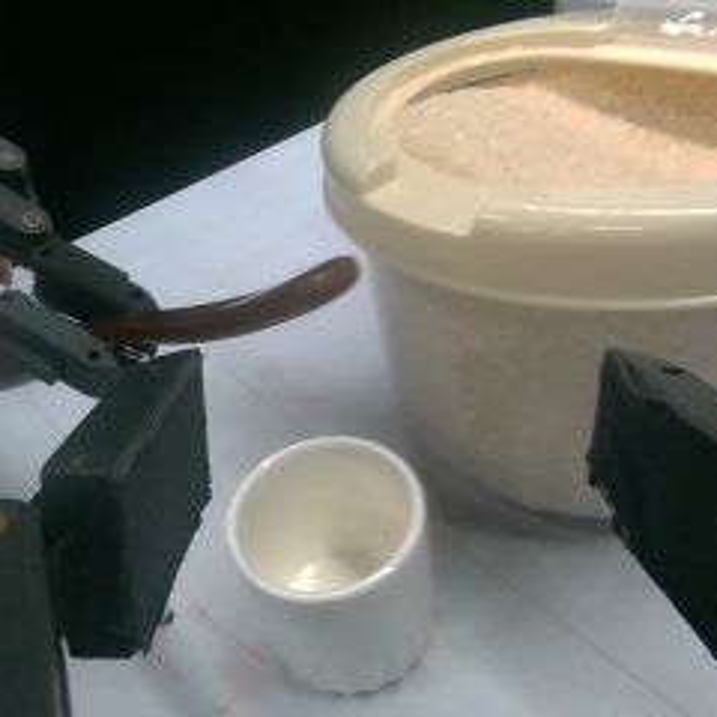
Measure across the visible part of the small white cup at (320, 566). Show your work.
Actual size ≈ 5.6 cm
Opposite edges: (242, 572), (427, 558)
Apparent size = √((427 - 242)² + (572 - 558)²) = 186 px
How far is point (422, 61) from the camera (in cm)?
27.4
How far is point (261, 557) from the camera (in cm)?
22.5
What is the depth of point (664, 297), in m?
0.16
